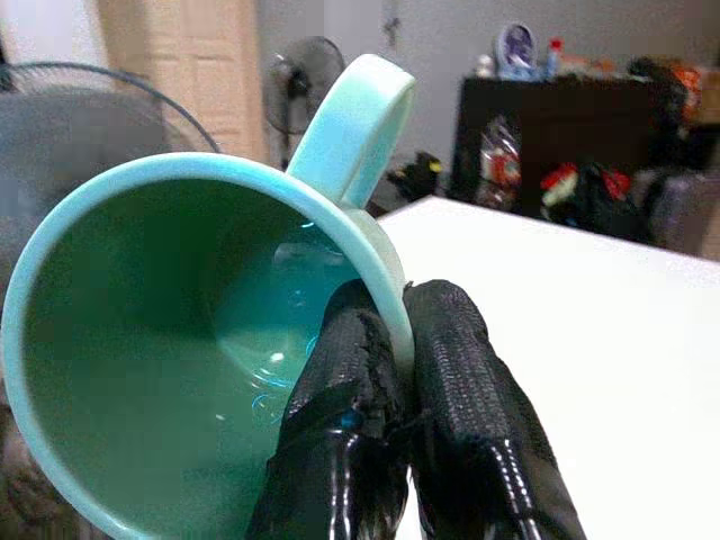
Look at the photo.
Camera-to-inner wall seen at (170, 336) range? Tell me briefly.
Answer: Looks like 0.127 m.
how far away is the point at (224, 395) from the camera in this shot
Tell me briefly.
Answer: The point at (224, 395) sits about 0.130 m away.
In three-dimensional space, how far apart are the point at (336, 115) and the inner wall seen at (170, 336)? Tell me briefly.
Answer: That's roughly 0.082 m.
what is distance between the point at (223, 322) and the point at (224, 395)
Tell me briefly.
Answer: It comes to 0.022 m.
